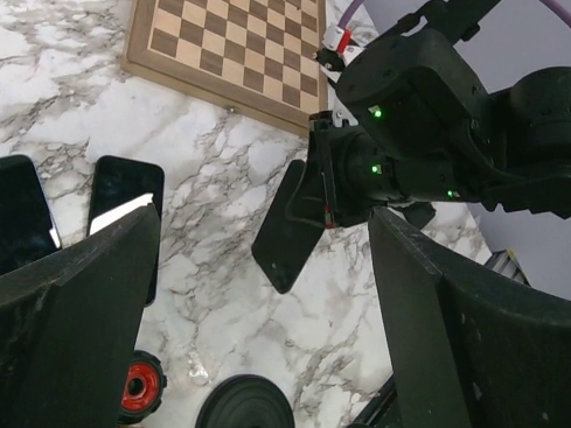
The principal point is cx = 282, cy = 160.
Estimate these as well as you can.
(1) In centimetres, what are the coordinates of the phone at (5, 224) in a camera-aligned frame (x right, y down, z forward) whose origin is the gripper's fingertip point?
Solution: -23.0, 3.6, 23.8
